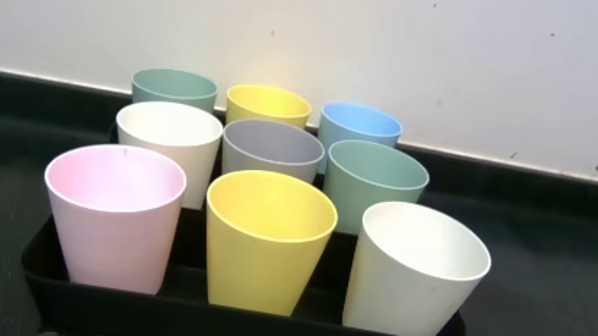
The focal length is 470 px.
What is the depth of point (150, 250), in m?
0.269
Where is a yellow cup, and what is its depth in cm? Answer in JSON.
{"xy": [270, 212], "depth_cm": 31.2}
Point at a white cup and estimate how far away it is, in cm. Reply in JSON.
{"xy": [402, 238], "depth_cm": 29.5}
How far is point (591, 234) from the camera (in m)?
0.540
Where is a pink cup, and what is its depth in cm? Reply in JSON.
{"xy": [116, 183], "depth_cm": 29.8}
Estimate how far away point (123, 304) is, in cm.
26.1
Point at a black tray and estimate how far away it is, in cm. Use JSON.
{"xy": [174, 317], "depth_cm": 26.7}
